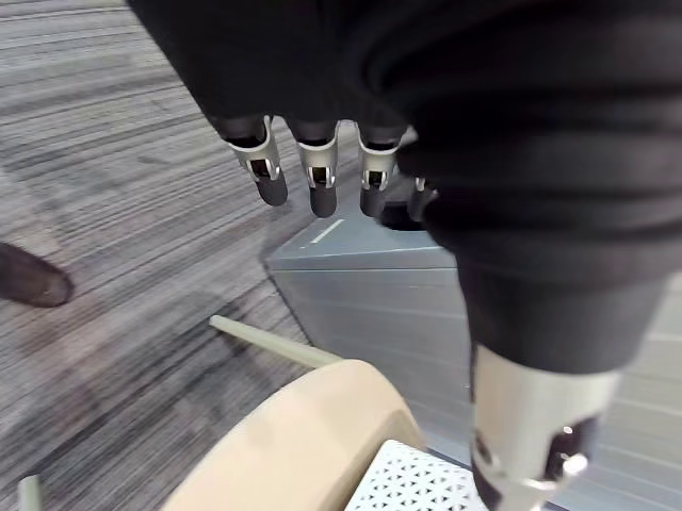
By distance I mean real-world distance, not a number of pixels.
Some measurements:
Distance from the spot at pixel (388, 118) to the spot at pixel (541, 421)? No need to be exact.
approximately 3 in

How much distance lies between the spot at pixel (19, 487) and the spot at pixel (167, 296), point to point? No need to be exact.
approximately 13 in

Could you estimate how far the spot at pixel (388, 118) is from the camera? No need to be exact.
approximately 3 in

How far is the spot at pixel (167, 296) from me, looking through this camera? No need to be exact.
approximately 23 in

Distance between the spot at pixel (598, 393) and the spot at pixel (155, 268) please
No need to be exact.
approximately 25 in

So how much further back is the spot at pixel (155, 268) than the spot at pixel (466, 474), then? No need to be exact.
approximately 12 in

The spot at pixel (19, 487) further away than the spot at pixel (541, 421)?
yes

Judge whether the spot at pixel (598, 393) lies more than 4.6 in away from the camera.
no

